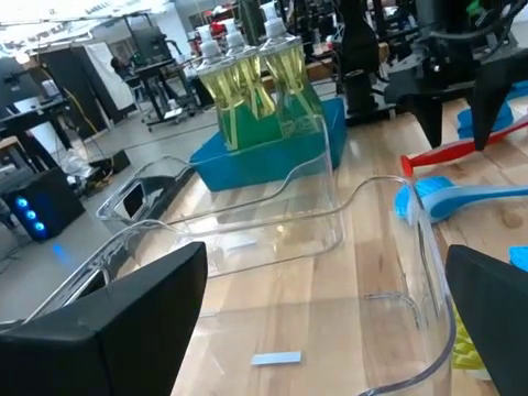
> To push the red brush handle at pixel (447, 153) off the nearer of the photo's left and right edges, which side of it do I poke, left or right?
Left
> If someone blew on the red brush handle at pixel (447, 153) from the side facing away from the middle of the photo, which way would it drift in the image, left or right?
Left
